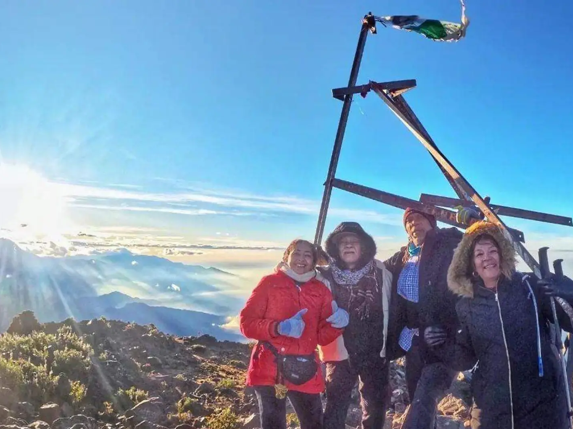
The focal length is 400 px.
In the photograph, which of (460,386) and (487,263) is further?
(460,386)

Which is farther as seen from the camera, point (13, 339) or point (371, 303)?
point (13, 339)

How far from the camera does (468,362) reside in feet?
12.1

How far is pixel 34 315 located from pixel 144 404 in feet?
20.4

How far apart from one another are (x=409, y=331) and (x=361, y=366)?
0.66 metres

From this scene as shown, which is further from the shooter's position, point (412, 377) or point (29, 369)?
point (29, 369)

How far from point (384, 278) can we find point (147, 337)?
10.0m

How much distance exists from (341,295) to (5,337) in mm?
7973

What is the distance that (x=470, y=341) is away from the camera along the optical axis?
11.6 feet

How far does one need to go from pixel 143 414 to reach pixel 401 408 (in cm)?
422

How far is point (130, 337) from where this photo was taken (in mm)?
12155

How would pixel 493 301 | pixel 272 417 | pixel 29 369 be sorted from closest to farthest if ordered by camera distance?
pixel 493 301, pixel 272 417, pixel 29 369

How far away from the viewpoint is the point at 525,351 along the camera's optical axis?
3083mm

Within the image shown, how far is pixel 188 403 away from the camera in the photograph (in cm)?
722

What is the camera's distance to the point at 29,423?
5502 mm

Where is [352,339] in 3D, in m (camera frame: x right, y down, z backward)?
(0.75, 1.40, -4.35)

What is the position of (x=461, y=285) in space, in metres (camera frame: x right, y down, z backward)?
(1.59, 0.64, -3.45)

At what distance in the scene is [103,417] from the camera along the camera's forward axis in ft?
21.1

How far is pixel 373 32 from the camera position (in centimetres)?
652

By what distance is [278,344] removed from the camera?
4024 mm

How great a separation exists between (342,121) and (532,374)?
464cm

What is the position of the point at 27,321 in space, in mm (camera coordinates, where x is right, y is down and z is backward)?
(-6707, 2812, -11076)

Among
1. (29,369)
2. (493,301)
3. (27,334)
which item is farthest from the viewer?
(27,334)
